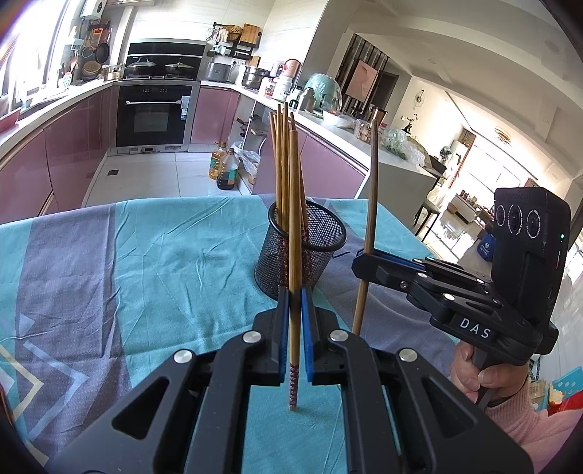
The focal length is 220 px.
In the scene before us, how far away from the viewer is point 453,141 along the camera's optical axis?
198.54 inches

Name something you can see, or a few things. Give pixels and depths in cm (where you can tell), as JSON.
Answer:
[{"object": "oven", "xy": [153, 112], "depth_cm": 164.4}, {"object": "cloth", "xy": [128, 262], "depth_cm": 22.4}, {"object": "cup", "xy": [302, 247]}]

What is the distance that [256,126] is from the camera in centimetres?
161.6

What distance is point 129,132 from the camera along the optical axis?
162.6 cm

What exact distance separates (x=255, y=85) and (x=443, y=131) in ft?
18.104

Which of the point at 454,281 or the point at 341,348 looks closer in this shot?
the point at 341,348

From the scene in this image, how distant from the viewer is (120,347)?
5.90 inches

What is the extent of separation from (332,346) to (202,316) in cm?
18.7

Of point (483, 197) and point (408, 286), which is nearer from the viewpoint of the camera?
point (408, 286)

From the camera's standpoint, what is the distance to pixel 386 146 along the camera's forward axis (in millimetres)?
1081

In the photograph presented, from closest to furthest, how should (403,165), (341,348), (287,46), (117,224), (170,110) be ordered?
(341,348), (117,224), (403,165), (287,46), (170,110)

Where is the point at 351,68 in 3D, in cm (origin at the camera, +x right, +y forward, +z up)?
(95.0, 281.2, 271.4)

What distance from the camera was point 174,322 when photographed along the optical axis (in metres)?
0.199

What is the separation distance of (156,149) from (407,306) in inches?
98.84

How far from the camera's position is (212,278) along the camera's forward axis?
26.1cm

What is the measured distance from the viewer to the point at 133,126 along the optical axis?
1610 mm

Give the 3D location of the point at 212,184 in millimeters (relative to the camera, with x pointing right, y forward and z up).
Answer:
(-695, 1818, 439)

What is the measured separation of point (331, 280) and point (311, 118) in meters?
0.965
